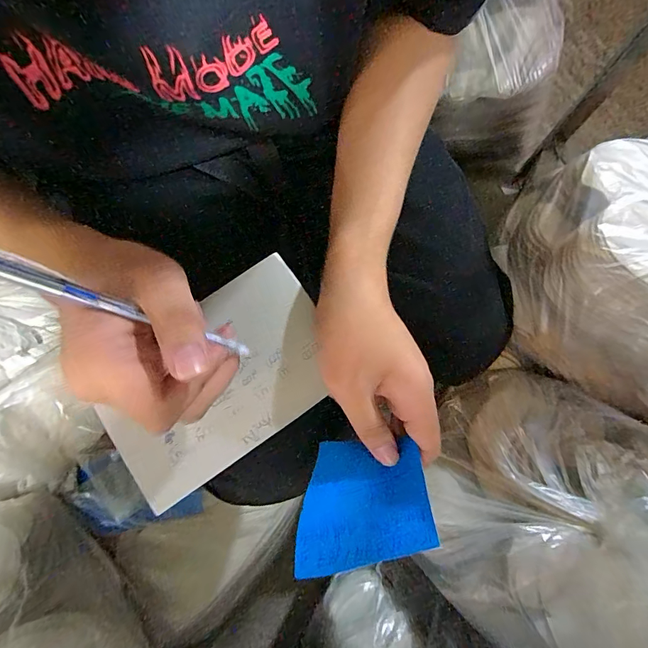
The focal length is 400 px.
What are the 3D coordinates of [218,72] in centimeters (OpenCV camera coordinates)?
(-5.9, -14.1, 23.0)

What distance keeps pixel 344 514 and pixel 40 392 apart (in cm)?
35.5

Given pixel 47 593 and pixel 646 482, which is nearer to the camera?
pixel 47 593

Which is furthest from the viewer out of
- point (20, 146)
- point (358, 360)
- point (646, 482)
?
point (646, 482)

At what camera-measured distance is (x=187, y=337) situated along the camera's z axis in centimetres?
18.4

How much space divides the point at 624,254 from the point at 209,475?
0.433 metres

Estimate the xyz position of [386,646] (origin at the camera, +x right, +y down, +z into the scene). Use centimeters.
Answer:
(7.0, 35.8, 44.3)

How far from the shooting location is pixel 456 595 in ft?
1.451

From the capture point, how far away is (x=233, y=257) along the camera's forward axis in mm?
365

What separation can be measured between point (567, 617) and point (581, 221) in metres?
0.400

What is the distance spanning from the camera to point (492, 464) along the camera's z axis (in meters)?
0.484

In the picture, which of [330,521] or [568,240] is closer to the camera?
[330,521]

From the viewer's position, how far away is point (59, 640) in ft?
1.079

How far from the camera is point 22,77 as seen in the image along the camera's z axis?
232 mm

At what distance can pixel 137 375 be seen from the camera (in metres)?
0.182

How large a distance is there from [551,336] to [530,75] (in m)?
0.373

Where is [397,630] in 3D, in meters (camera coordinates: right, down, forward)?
(0.084, 0.348, 0.453)

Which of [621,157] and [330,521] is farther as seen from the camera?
[621,157]

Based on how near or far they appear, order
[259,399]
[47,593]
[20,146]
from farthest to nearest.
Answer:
1. [47,593]
2. [20,146]
3. [259,399]

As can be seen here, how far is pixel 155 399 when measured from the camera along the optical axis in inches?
7.15

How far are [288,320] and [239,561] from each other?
13.81 inches
